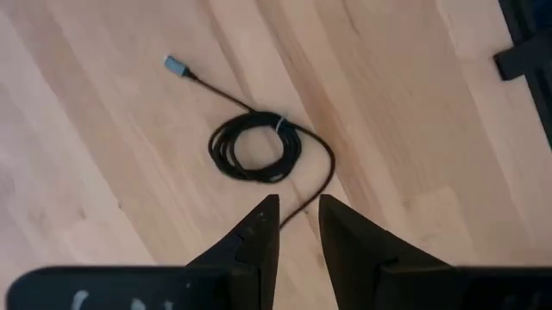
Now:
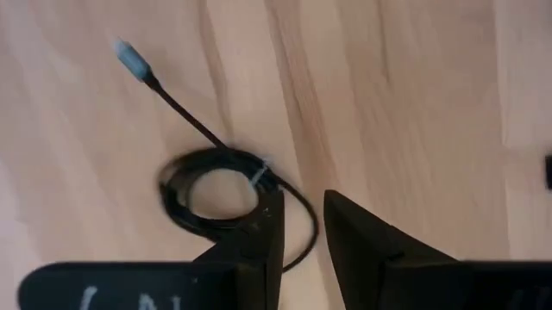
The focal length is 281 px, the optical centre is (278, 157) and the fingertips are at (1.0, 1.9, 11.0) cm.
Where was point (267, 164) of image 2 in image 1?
[284, 117]
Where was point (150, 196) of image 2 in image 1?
[201, 158]
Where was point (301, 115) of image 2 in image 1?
[301, 78]
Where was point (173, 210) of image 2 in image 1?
[223, 166]
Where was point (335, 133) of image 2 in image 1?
[328, 83]
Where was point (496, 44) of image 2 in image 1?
out of view
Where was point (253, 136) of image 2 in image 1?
[269, 99]
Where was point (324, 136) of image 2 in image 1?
[321, 87]
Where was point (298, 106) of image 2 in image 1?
[298, 72]
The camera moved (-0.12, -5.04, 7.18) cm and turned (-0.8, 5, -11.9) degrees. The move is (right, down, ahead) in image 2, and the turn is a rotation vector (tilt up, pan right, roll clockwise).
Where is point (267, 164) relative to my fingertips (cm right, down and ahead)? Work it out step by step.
Match in image 1: (284, 117)
Lens distortion: small
Corrected for the turn = (284, 117) rotated by (0.8, -5, 11.9) degrees = (268, 113)
Shift in y = 113 - 164 = -51 px
Pixels from centre = 113 - 157 = -44 px
Depth = (focal length * move down - pixels from centre * move ahead) / shift = (281 * (-5.04) - (-44) * 7.18) / (-51) = (-1416.24 - (-315.92)) / (-51) = -1100.32 / (-51) = 21.6 cm
Right of the camera = (x - centre x) * depth / focal length = (267 - 278) * 21.6 / 281 = -0.8 cm
Down from the camera = (y - centre y) * depth / focal length = (164 - 157) * 21.6 / 281 = 0.5 cm
Offset = (right, down, depth) - fingertips = (-0.8, 0.5, 21.6) - (1.0, 1.9, 11.0) = (-1.8, -1.4, 10.6) cm
Would the fingertips close on that exact spot? no
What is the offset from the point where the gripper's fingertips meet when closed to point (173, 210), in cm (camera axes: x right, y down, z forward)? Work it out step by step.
Match in image 1: (223, 166)
Lens distortion: small
Corrected for the turn = (223, 166) rotated by (0.8, -5, 11.9) degrees = (197, 148)
Shift in y = 148 - 210 = -62 px
Pixels from centre = 148 - 157 = -9 px
Depth = (focal length * move down - pixels from centre * move ahead) / shift = (281 * (-5.04) - (-9) * 7.18) / (-62) = (-1416.24 - (-64.62)) / (-62) = -1351.62 / (-62) = 21.8 cm
Right of the camera = (x - centre x) * depth / focal length = (173 - 278) * 21.8 / 281 = -8.1 cm
Down from the camera = (y - centre y) * depth / focal length = (210 - 157) * 21.8 / 281 = 4.1 cm
Offset = (right, down, depth) - fingertips = (-8.1, 4.1, 21.8) - (1.0, 1.9, 11.0) = (-9.1, 2.2, 10.8) cm
Would the fingertips close on that exact spot? no
